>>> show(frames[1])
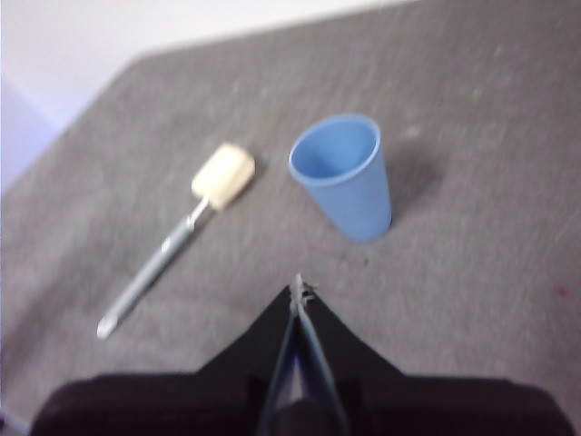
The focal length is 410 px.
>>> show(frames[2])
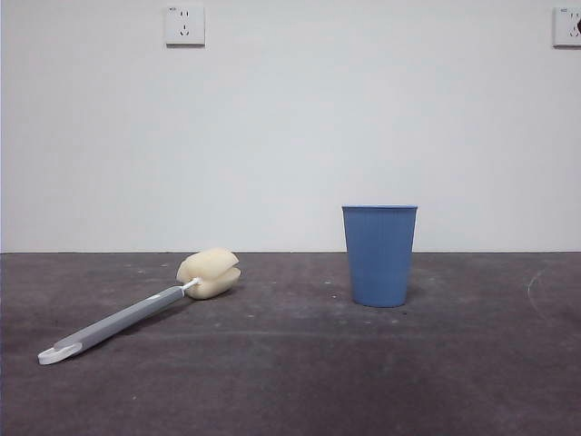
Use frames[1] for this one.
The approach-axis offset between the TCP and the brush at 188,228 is 36.1 cm.
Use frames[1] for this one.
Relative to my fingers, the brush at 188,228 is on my left.
